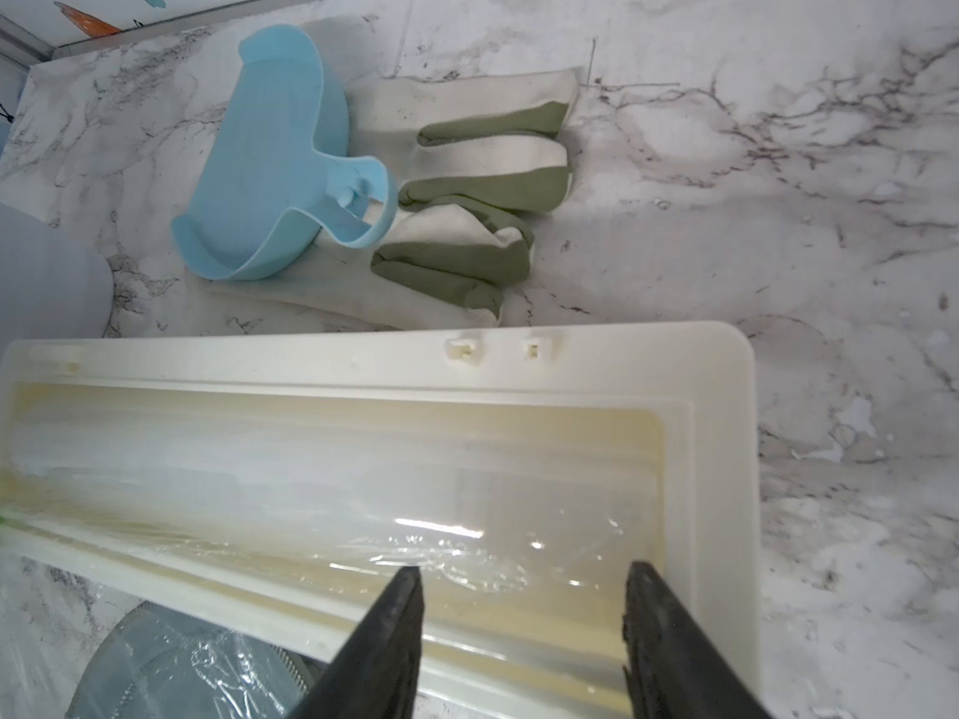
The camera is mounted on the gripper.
To be level with the dish located at <261, 175>, the gripper must still advance 221 mm.
Ignoring sideways offset, the gloves located at <480, 194> are ahead of the fingertips along the gripper's pointing direction by 152 mm.
Laterally, the gloves located at <480, 194> lie away from the gripper tips by 18 mm to the left.
The horizontal and vertical correction to target the dish located at <261, 175> is 162 mm to the left and 63 mm up.
The TCP, moving up or down in the tool frame to center on the gloves located at <480, 194>, needs to go 61 mm up.
